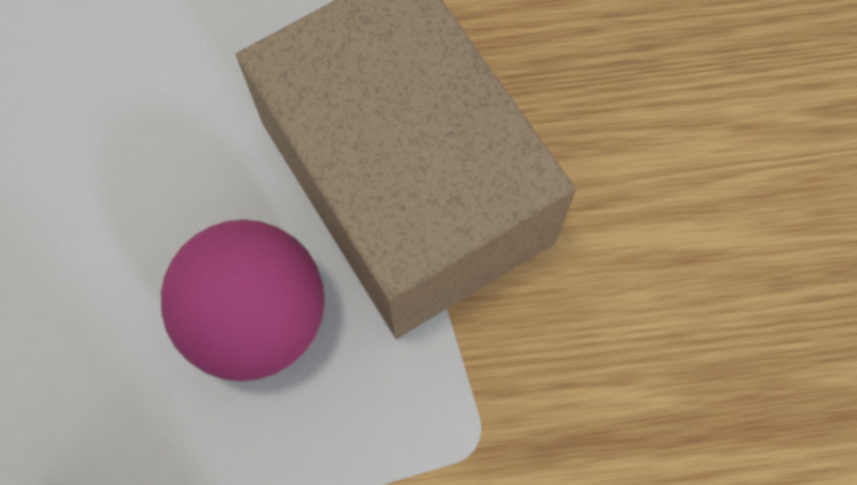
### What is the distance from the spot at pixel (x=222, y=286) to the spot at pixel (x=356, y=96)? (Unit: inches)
About 2.2 in

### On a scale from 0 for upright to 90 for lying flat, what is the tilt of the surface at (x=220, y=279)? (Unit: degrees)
About 82 degrees

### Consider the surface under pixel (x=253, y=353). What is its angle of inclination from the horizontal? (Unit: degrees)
About 56 degrees

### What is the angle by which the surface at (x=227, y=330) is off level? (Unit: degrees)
About 36 degrees

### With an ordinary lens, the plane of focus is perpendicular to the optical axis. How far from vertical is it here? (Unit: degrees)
About 72 degrees

